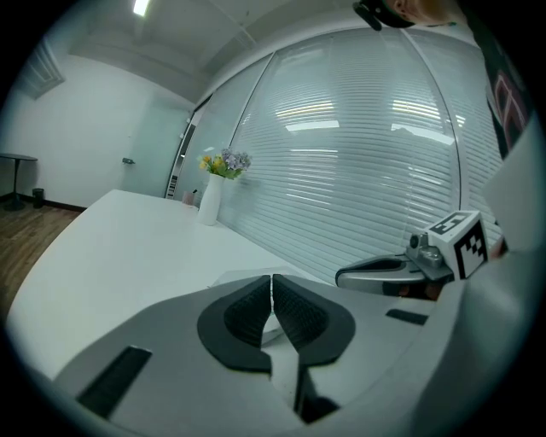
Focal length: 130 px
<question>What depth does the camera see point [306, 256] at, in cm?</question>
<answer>43.9cm.</answer>
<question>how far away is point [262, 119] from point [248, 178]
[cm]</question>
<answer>39.1cm.</answer>
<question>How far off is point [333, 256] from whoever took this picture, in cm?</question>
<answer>38.5cm.</answer>
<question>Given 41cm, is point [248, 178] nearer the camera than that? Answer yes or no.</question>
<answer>No.</answer>
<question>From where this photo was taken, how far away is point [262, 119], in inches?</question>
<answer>26.1in.</answer>
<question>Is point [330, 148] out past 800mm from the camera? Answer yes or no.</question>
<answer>No.</answer>
